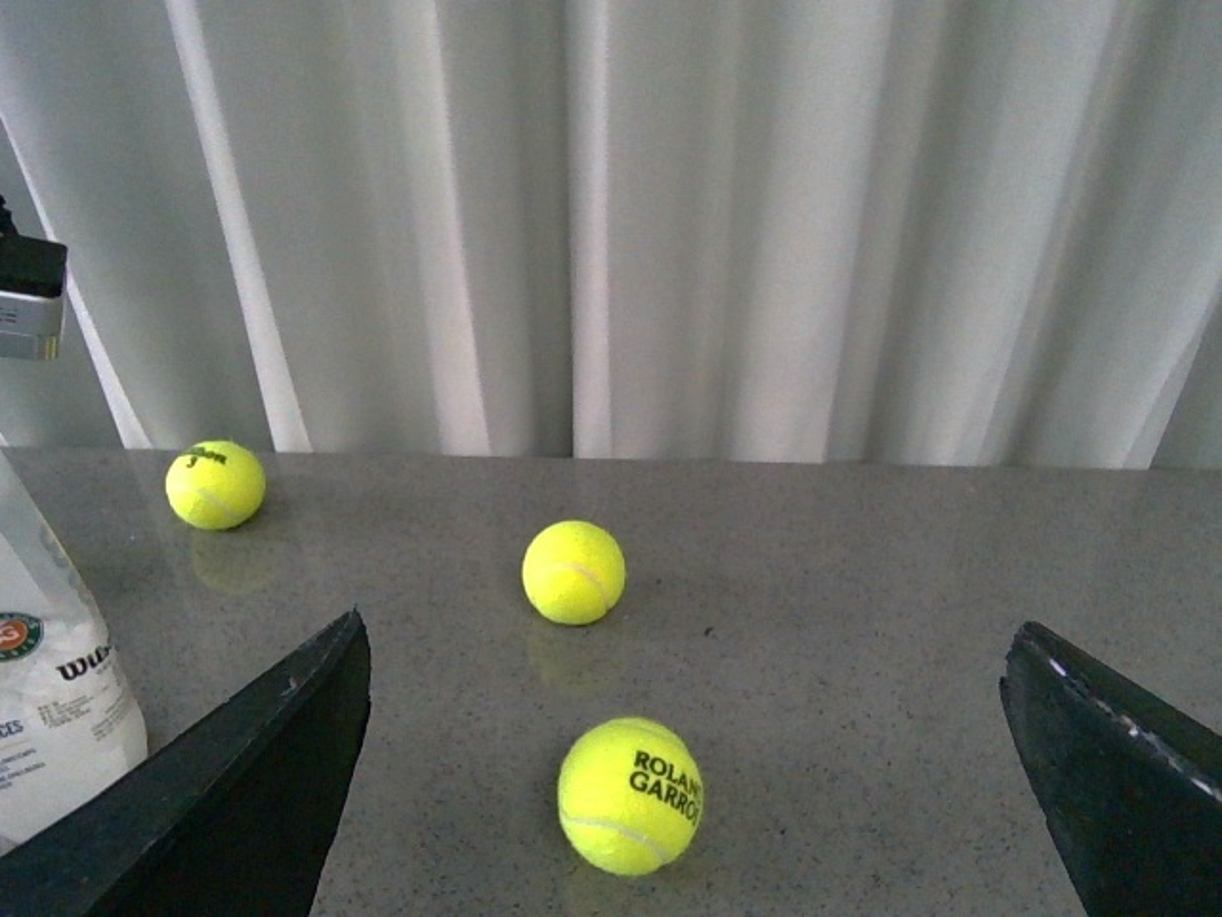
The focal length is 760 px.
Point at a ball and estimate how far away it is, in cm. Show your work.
Location: (631, 791)
Edge pixels: (594, 727), (663, 864)
Apparent size = sqrt((663 - 594)^2 + (864 - 727)^2) = 153 px
Actual size: about 6.6 cm
Depth = focal length * actual size / apparent size = 760 * 6.6 / 153 = 32.8 cm
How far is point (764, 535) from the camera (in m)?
0.608
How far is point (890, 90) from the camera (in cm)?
55.8
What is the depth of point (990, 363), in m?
0.651
